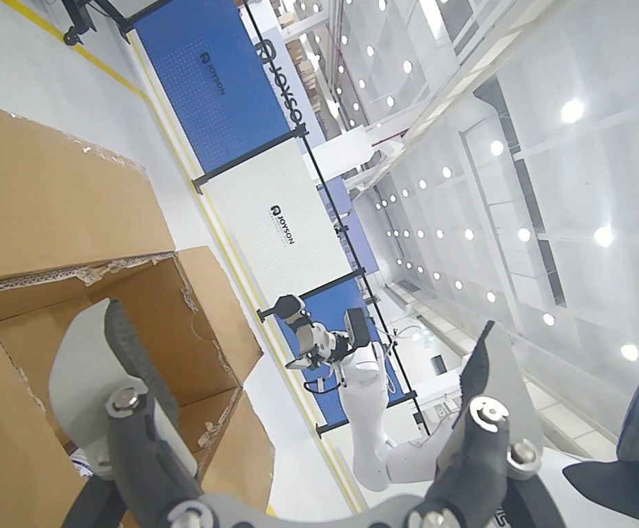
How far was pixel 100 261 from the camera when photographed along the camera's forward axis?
30.2 centimetres

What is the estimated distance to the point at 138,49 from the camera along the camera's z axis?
3.109 m

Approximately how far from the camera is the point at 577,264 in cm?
459.4

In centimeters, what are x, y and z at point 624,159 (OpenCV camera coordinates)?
(350.2, -121.7, 373.6)

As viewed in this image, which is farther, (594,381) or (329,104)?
(329,104)

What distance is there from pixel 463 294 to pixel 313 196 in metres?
5.291

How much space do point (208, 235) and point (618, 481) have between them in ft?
10.204

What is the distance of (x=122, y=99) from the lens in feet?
8.182

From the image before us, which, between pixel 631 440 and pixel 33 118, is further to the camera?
pixel 33 118

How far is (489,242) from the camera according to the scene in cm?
590.8

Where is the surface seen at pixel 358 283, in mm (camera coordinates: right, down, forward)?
(395, 195, 3309)

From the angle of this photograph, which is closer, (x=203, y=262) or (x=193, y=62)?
(x=203, y=262)

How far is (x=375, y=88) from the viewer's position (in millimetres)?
7361

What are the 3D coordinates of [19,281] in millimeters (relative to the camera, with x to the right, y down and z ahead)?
(-209, 11, 216)

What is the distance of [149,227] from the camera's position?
412 millimetres

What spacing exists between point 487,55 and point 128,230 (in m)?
5.450

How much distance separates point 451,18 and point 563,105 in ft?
6.572

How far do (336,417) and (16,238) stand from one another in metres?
3.684

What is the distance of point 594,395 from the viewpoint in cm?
462.8

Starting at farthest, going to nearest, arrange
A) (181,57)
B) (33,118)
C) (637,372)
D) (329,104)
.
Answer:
1. (329,104)
2. (637,372)
3. (181,57)
4. (33,118)

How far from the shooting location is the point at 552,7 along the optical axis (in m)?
3.910

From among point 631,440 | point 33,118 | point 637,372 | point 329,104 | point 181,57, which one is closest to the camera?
point 631,440

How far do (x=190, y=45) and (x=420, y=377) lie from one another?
20.295ft
